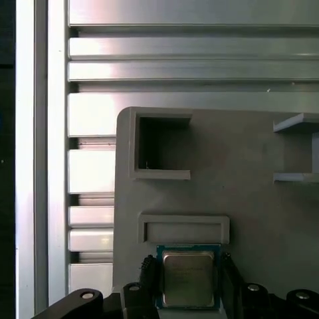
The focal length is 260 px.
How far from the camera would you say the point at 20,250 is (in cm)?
18.6

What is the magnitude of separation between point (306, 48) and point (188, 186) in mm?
133

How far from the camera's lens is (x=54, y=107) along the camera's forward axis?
0.190 m

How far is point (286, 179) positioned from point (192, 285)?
0.276 feet

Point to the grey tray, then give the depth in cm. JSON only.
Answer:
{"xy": [259, 200], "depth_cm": 17.6}

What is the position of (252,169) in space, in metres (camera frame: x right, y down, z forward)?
(0.064, 0.007, 0.177)

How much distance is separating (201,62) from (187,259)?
13.3 cm

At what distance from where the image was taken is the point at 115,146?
189mm

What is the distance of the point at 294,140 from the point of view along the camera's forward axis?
0.177 meters

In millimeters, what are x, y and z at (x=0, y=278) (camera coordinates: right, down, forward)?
(-619, 465, 1040)

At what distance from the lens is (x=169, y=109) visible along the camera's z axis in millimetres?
145

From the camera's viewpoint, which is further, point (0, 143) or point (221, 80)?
point (0, 143)

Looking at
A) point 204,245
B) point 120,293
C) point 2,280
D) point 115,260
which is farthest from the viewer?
point 2,280

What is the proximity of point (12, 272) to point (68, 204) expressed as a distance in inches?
42.27

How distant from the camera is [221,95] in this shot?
186 mm

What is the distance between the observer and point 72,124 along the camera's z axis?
18.9 centimetres

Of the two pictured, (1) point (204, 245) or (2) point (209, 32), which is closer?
(1) point (204, 245)

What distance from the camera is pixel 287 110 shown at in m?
0.184

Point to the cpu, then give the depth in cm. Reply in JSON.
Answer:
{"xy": [188, 279], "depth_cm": 14.3}
